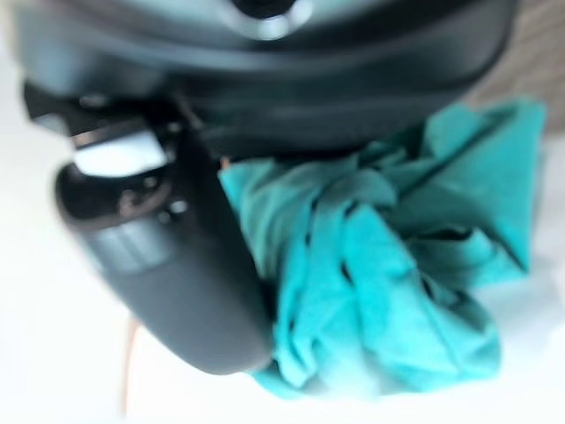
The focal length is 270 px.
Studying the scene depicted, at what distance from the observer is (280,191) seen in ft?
0.33

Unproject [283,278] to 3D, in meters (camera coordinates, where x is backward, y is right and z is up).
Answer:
(-0.088, 0.000, -0.022)

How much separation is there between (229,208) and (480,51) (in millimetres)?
67

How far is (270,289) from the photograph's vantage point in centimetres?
9.4

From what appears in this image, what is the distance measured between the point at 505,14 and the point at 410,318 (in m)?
0.08

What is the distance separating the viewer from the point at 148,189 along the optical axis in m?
0.06

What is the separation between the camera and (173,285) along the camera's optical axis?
70 millimetres

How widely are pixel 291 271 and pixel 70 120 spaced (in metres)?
0.07

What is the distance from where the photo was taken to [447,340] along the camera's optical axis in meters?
0.09

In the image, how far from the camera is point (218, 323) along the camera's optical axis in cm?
7.9

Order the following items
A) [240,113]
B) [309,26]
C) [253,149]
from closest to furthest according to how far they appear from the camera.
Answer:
[309,26] → [240,113] → [253,149]

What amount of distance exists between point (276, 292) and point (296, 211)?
29mm

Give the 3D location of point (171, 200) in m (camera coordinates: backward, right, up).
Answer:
(-0.062, -0.026, 0.003)

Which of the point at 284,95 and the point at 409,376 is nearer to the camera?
the point at 284,95

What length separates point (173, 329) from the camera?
0.256 ft

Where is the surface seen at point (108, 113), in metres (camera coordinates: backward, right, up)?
(-0.061, -0.039, 0.022)

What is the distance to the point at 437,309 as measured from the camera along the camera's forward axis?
89mm

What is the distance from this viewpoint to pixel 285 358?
91 mm

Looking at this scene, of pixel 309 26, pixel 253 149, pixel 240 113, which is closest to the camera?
pixel 309 26

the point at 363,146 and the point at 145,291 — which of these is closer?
the point at 145,291

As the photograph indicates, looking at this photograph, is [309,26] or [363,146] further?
[363,146]

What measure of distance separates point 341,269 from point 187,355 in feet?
0.19

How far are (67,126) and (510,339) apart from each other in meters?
0.20
